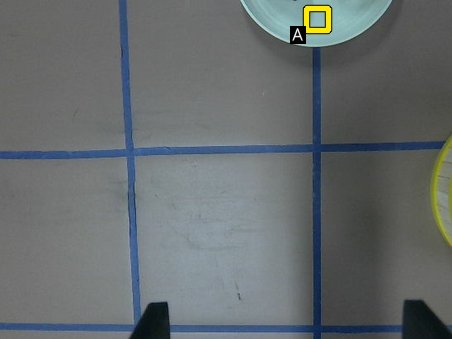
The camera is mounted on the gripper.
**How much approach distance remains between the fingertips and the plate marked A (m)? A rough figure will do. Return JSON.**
{"estimate_m": 0.33}

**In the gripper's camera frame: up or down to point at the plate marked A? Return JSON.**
{"estimate": "up"}

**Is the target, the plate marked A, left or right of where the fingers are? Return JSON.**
{"estimate": "right"}

